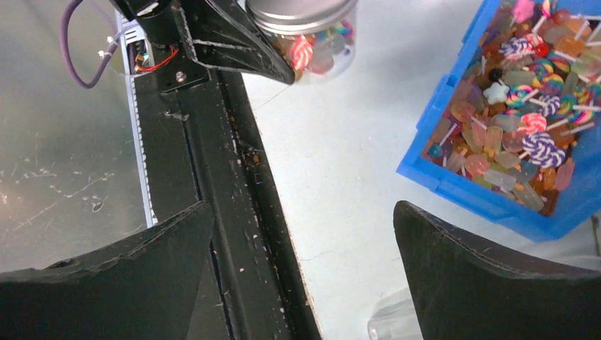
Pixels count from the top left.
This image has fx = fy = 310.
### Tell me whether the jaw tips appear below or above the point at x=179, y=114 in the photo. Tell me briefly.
The jaw tips appear below the point at x=179, y=114 in the photo.

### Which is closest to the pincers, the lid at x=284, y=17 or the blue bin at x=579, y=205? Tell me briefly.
Looks like the lid.

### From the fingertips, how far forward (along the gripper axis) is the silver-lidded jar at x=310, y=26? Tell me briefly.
11.8 centimetres or so.

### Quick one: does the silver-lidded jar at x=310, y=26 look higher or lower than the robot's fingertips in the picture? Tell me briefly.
The silver-lidded jar at x=310, y=26 is higher in the picture.

